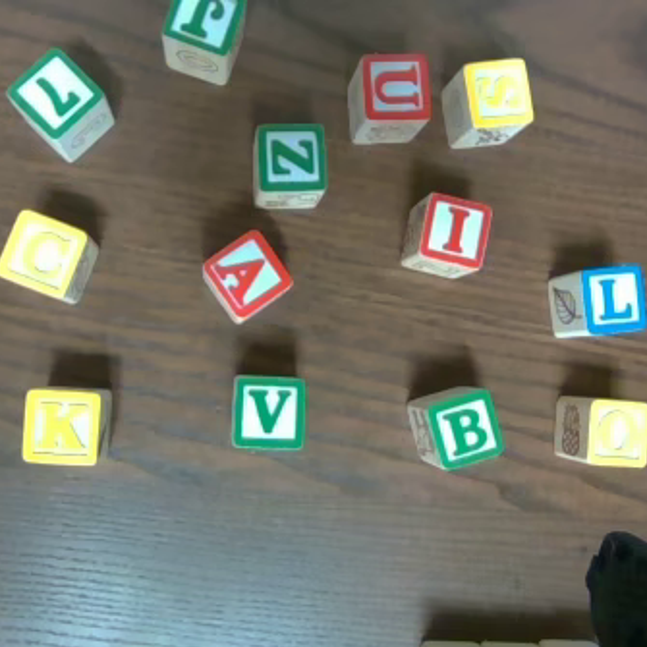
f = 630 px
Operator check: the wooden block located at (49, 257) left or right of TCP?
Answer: left
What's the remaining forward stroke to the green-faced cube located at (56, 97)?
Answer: 0.211 m
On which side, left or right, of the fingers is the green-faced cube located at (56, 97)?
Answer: left
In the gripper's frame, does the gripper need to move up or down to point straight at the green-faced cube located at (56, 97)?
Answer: up
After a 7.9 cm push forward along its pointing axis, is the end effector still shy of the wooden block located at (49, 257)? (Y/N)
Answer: Y
